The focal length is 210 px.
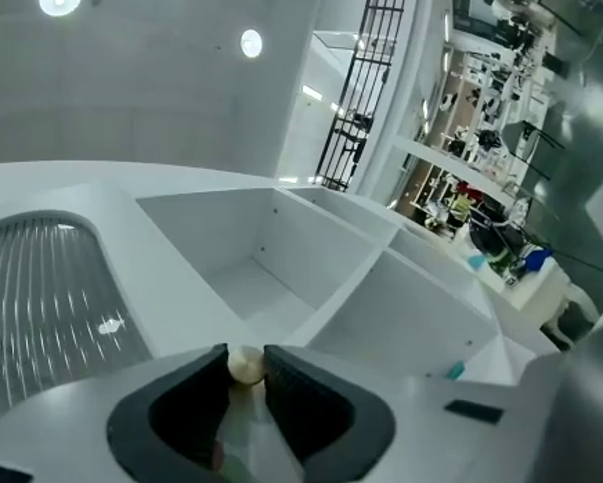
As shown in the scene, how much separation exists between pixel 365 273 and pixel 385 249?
150 millimetres

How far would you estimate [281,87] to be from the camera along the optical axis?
14.874 ft

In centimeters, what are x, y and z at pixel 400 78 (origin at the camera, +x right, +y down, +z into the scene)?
(210.5, -311.3, 349.7)

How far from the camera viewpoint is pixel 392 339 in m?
0.48

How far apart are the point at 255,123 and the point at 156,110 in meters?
2.43

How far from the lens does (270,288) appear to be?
569 millimetres

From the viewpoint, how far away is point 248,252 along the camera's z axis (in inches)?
23.69

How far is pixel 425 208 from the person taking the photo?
649.0cm

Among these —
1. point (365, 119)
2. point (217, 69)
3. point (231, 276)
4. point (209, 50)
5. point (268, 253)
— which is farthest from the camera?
point (365, 119)

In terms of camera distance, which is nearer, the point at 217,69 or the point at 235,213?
the point at 235,213

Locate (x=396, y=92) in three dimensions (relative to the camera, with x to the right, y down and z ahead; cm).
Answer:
(201.1, -287.6, 364.2)

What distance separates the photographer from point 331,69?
188.91 inches

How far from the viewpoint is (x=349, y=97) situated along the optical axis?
15.098ft

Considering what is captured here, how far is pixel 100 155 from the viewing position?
2568 mm

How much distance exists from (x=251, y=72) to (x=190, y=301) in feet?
18.21

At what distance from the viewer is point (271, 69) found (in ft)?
13.53

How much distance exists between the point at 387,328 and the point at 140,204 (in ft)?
1.87

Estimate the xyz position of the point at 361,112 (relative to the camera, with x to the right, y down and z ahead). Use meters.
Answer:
(1.541, -2.989, 4.597)

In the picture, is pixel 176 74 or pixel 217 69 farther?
pixel 217 69

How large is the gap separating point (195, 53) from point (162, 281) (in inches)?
200.50

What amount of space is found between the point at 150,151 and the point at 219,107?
186.8cm

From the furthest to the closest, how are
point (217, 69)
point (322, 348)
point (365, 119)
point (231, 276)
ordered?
1. point (365, 119)
2. point (217, 69)
3. point (231, 276)
4. point (322, 348)
